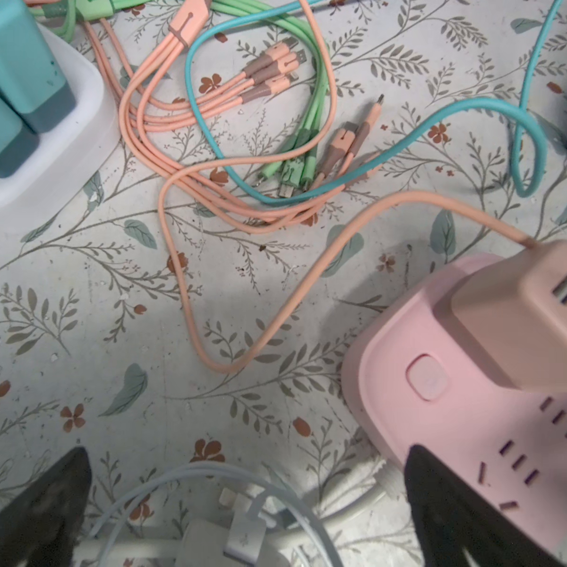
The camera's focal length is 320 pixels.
Input: To aim the TCP right at the white socket at (67, 162), is that up or down in the image?
Output: Direction: up.
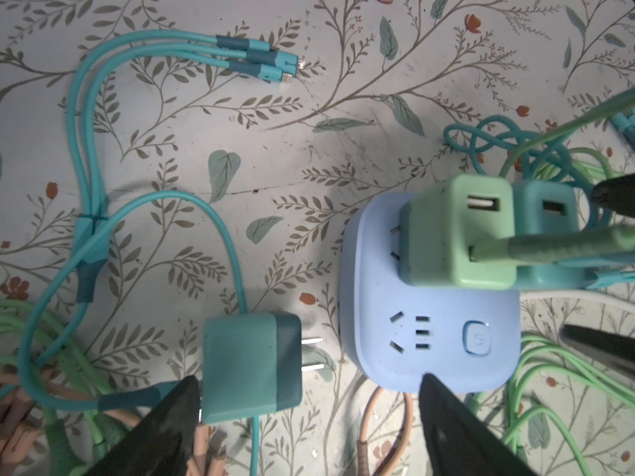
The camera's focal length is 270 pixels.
Input: To aim the TCP right at the green plug at (459, 235), is that up or down in the image?
Output: Direction: up.
